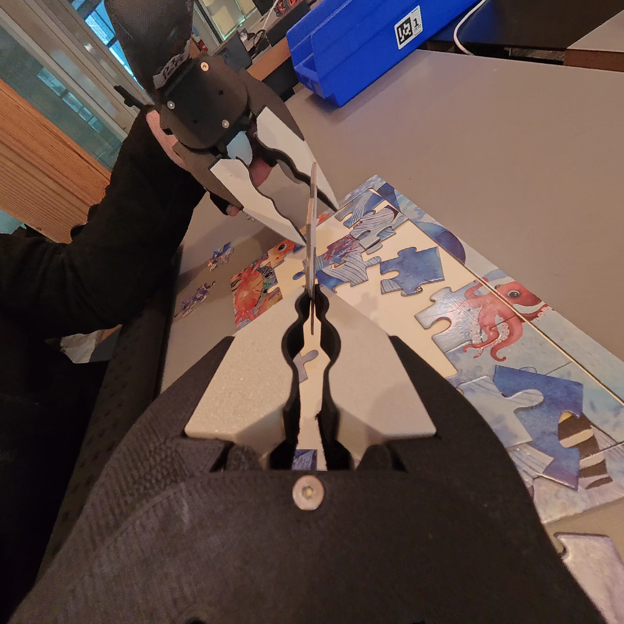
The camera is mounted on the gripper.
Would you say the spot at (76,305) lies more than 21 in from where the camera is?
no
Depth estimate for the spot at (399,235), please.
about 9.3 in
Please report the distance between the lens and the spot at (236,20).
about 189.3 in
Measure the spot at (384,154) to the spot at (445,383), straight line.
about 12.6 in
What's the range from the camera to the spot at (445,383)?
about 3.0 in
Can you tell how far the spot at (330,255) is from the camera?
about 10.5 in
